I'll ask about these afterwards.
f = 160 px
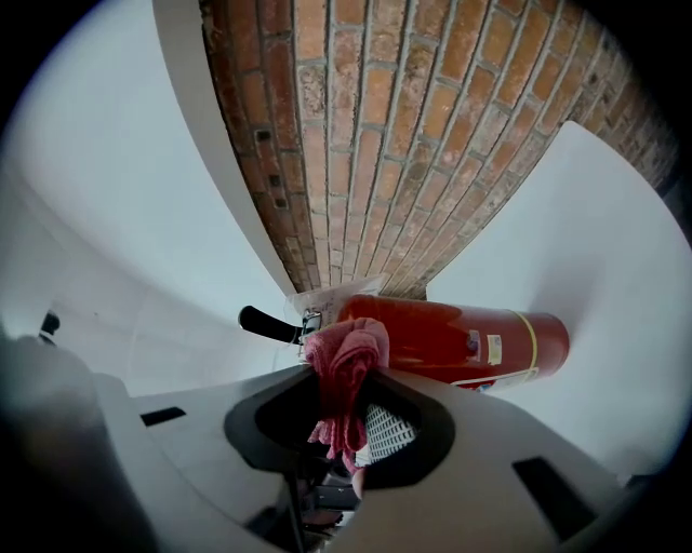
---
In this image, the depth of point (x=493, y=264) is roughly 14.2 inches.
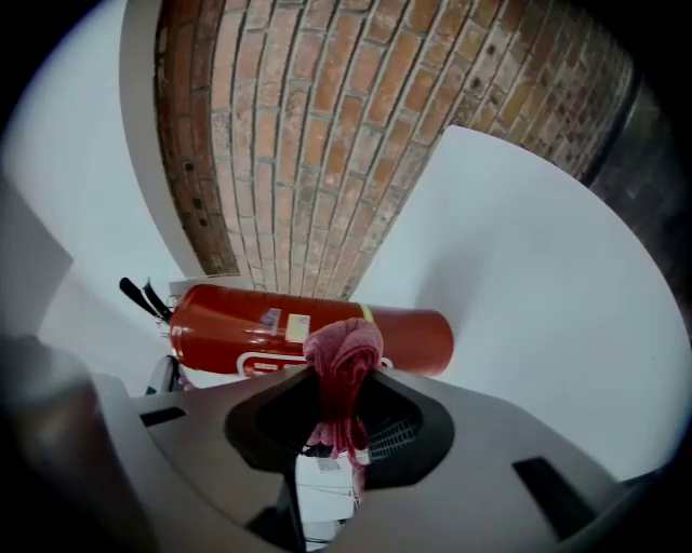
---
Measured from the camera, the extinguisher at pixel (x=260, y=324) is 6.7 inches away.
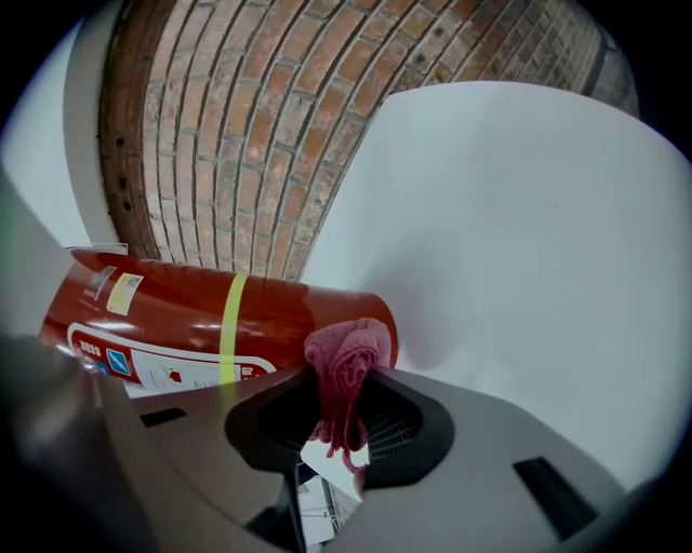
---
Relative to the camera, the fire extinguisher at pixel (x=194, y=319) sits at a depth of 3.4 inches.
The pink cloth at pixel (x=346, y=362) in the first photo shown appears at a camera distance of 3.7 inches.
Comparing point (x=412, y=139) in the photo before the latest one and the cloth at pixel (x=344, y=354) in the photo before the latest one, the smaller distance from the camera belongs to the cloth at pixel (x=344, y=354) in the photo before the latest one.
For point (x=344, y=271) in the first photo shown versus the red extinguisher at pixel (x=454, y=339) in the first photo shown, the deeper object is point (x=344, y=271) in the first photo shown.
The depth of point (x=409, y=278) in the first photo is 29.2 inches.
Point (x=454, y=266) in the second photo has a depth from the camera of 9.7 inches.
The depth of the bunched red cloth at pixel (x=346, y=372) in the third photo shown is 3.5 inches.
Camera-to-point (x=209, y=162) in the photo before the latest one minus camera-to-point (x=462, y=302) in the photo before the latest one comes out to 3.1 inches.
